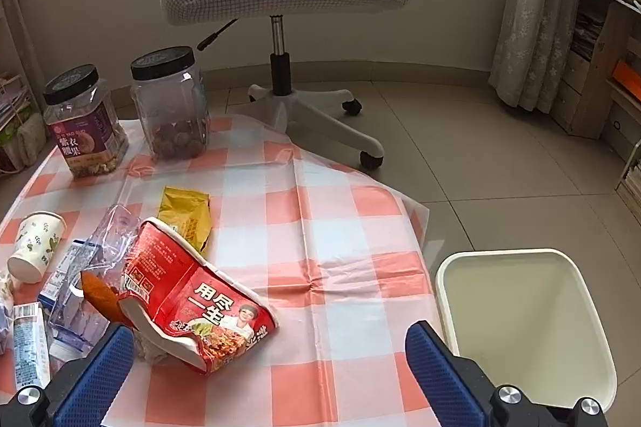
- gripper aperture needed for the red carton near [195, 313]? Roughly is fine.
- approximately 0.12 metres
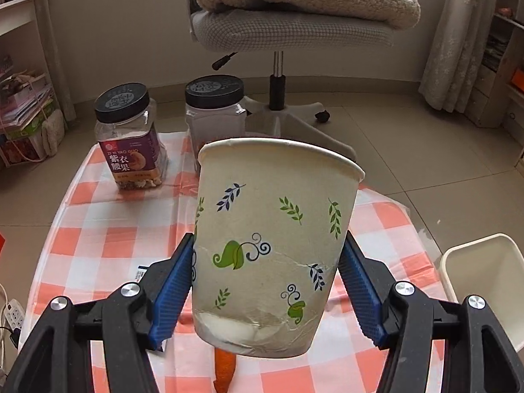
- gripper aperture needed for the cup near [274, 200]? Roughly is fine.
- approximately 0.06 metres
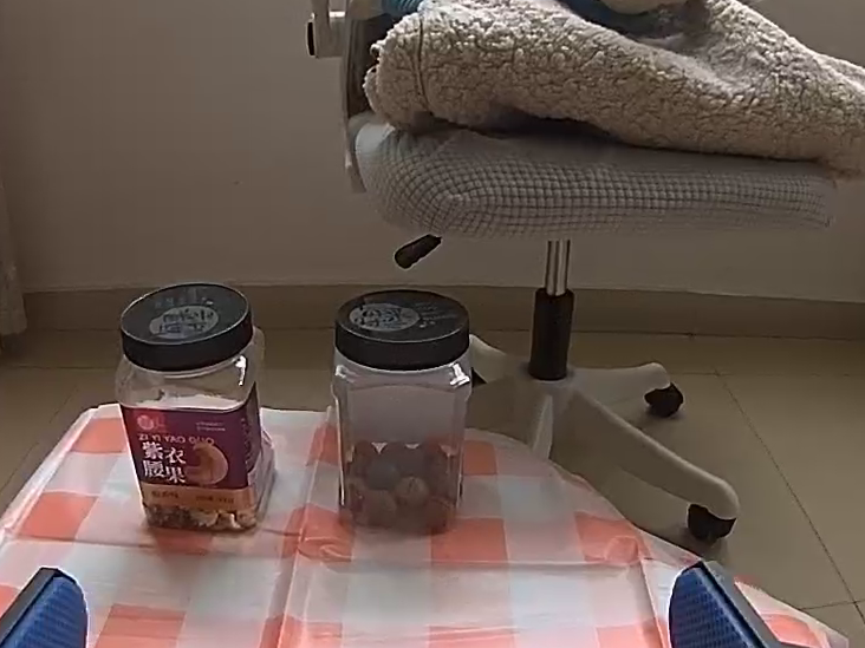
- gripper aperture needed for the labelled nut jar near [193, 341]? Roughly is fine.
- approximately 0.10 metres
